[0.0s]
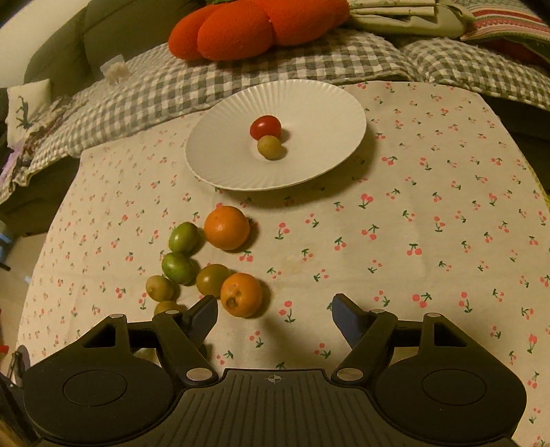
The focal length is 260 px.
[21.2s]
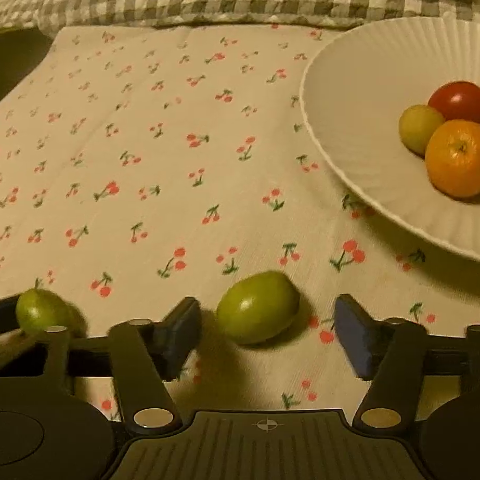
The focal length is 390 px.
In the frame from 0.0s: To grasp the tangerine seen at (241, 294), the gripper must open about 0.034 m.
